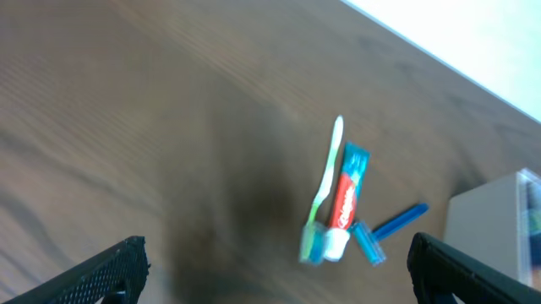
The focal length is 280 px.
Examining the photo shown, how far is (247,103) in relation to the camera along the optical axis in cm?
33.6

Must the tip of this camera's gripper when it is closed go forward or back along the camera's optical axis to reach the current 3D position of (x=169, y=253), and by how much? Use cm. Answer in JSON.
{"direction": "forward", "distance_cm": 13.5}

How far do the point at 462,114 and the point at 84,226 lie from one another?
55.9 centimetres

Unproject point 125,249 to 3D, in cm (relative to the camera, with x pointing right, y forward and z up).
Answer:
(-4.4, 8.2, -2.9)

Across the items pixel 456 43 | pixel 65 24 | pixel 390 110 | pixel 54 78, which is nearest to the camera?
pixel 54 78

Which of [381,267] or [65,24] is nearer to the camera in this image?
[381,267]

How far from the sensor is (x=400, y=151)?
377 millimetres

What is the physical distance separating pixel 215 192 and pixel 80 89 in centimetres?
17.5

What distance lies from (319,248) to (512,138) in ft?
1.50

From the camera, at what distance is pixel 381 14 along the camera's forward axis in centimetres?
53.5

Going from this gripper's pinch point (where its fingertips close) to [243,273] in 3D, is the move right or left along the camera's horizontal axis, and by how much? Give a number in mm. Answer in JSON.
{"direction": "left", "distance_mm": 24}

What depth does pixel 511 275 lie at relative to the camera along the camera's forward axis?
0.23 metres

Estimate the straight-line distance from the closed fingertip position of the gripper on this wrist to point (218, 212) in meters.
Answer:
0.17

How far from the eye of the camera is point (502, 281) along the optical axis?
0.200ft

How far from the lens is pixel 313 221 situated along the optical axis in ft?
0.91

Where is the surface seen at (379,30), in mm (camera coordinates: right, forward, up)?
(205, 524, 234)

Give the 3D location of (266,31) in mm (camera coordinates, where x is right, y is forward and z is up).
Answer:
(-9, 417, 184)

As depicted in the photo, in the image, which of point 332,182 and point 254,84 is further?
point 254,84

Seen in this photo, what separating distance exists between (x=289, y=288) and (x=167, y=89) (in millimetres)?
245

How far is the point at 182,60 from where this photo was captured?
1.109 feet

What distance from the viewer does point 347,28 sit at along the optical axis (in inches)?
19.43

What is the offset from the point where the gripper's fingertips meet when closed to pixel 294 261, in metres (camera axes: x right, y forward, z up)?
(0.022, 0.164, -0.069)

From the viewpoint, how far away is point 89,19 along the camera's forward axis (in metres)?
0.33

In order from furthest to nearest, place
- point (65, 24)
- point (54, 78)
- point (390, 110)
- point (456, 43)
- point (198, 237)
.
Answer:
point (456, 43) > point (390, 110) > point (65, 24) > point (54, 78) > point (198, 237)

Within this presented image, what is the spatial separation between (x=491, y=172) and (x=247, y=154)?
1.257 feet

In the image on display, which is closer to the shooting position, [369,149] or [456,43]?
[369,149]

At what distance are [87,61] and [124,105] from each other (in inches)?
2.83
